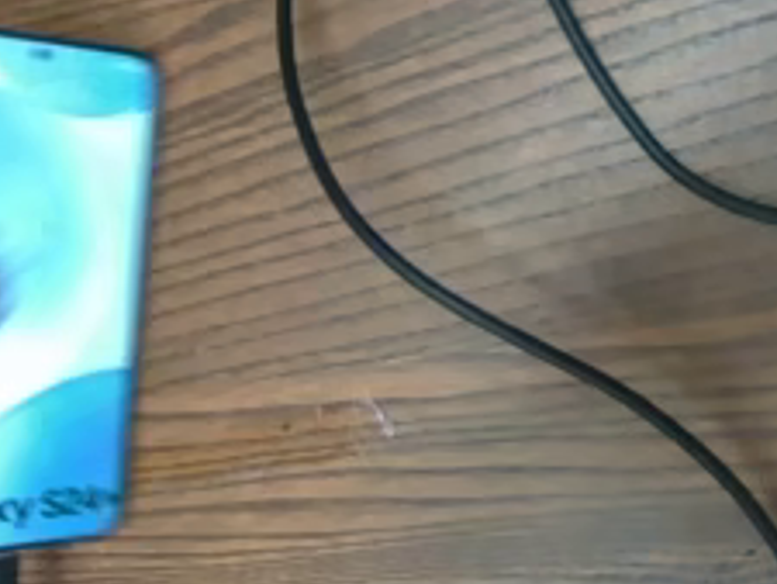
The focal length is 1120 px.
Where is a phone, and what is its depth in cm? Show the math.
Location: (25, 108)
Endpoints: (0, 550), (32, 36)
Apparent size = sqrt((32 - 0)^2 + (550 - 36)^2) = 515 px
Real size: about 15.8 cm
Distance from the camera = focal length * real size / apparent size = 1120 * 15.8 / 515 = 34.4 cm
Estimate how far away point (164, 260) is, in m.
0.365
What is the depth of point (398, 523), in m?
0.353
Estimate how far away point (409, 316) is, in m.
0.347
